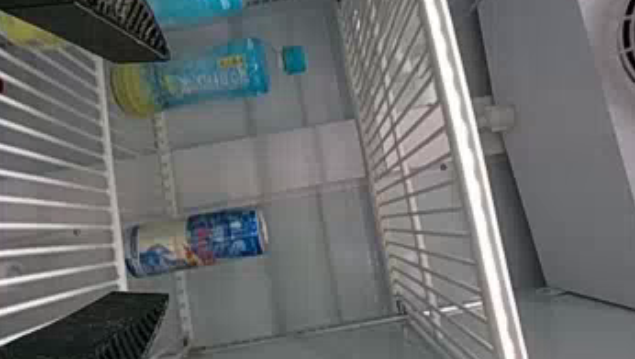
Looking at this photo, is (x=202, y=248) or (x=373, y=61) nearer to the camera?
(x=202, y=248)

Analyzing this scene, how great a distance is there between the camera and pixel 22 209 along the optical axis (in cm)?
54.2

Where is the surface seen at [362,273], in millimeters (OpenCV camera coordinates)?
(62, 130, 552)

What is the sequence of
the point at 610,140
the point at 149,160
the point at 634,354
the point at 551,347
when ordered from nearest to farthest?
the point at 634,354 → the point at 551,347 → the point at 610,140 → the point at 149,160

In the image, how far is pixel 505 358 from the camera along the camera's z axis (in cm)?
21.3

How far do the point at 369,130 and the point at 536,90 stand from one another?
20.6 cm

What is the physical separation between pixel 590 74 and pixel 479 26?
239 millimetres

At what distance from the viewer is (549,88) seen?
44.6 centimetres

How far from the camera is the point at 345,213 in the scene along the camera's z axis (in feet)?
1.845

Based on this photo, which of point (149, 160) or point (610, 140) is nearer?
point (610, 140)

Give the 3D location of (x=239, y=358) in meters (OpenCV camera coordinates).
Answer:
(-0.090, 0.206, 0.459)

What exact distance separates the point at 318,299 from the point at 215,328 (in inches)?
5.65

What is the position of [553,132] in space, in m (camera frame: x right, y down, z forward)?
(0.270, -0.054, 0.455)

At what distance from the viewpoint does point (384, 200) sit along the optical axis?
54.1 cm

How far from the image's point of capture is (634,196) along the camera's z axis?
362 mm

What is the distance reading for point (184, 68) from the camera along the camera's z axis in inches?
16.35

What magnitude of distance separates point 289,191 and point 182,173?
15.1cm

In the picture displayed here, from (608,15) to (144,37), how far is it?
0.415 m

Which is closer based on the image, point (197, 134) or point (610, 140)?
point (610, 140)

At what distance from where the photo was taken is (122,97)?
41.7 cm

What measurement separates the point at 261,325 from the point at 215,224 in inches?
8.77

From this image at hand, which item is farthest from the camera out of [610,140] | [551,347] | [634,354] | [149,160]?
[149,160]

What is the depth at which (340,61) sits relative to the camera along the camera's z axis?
0.592m
